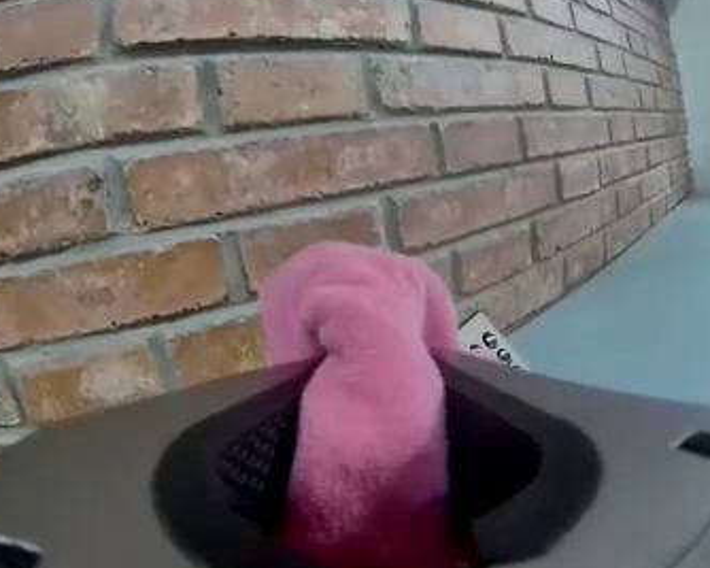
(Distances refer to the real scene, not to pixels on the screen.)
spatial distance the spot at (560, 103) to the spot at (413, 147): 9.4 inches.
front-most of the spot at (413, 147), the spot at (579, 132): The spot at (413, 147).
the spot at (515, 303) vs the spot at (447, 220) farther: The spot at (515, 303).
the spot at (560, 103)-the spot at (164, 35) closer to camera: The spot at (164, 35).
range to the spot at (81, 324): 6.9 inches.
